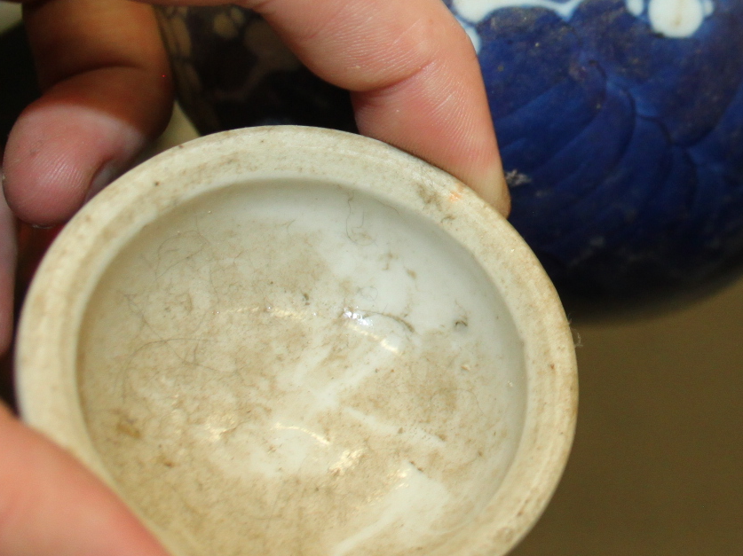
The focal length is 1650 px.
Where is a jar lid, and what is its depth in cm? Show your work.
Location: (304, 372)
Edge pixels: (53, 247), (546, 497)
Span in the image = sqrt((546 - 53)**2 + (497 - 247)**2) = 553 px
Actual span ~ 6.8 cm
Depth = focal length * actual span / span in the image = 1650 * 6.8 / 553 = 20.3 cm
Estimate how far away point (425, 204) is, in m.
0.203
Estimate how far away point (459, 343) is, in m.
0.208
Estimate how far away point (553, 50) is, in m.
0.218
